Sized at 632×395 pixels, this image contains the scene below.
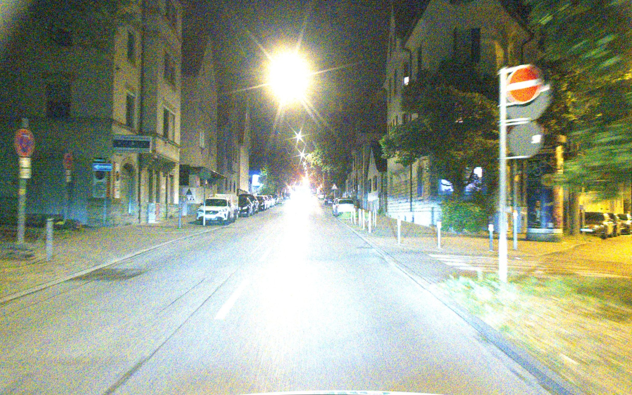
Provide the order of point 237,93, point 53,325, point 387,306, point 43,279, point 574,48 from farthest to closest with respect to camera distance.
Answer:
point 237,93, point 43,279, point 387,306, point 53,325, point 574,48

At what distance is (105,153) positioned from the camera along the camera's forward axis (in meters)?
23.1

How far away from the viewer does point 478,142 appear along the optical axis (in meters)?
22.4

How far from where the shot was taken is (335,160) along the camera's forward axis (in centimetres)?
6402

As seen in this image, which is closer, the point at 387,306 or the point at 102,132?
the point at 387,306

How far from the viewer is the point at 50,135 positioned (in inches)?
893

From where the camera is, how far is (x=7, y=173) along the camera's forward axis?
23.1 metres

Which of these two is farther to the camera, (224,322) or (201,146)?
(201,146)

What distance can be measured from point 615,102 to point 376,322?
3.63 metres

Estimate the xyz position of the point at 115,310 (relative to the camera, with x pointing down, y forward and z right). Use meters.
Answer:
(1.56, 7.50, -2.91)

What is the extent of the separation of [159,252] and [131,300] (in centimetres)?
690

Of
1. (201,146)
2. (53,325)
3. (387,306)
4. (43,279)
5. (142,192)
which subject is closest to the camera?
(53,325)

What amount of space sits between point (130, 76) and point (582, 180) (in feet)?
77.5

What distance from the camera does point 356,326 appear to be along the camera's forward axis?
6545mm

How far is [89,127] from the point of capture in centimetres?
2321

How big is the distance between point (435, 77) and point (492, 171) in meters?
4.81

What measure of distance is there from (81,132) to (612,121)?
22.2 metres

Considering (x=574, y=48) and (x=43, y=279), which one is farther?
(x=43, y=279)

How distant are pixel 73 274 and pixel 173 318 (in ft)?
16.0

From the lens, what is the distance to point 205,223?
1064 inches

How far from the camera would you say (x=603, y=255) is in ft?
57.5

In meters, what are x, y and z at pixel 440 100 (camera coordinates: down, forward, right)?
(-3.81, 22.78, 5.11)

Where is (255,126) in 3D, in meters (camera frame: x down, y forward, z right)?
(-7.37, 60.95, -7.48)
